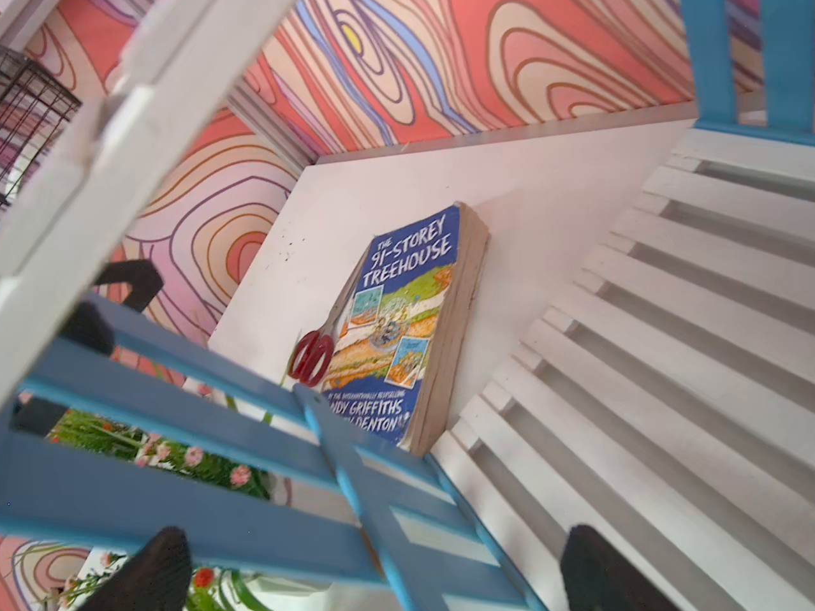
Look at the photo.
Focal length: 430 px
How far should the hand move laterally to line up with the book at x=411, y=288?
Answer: Right by 2.4 cm
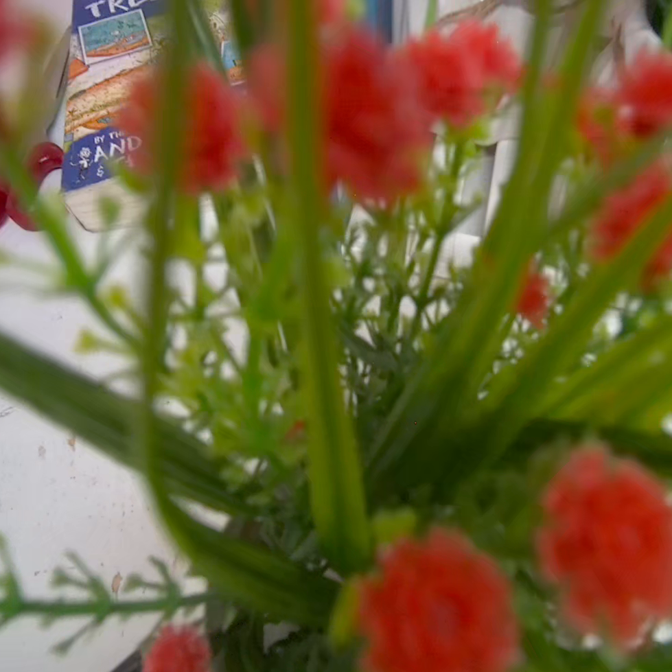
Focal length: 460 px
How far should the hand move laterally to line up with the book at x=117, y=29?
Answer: Left by 16.5 cm
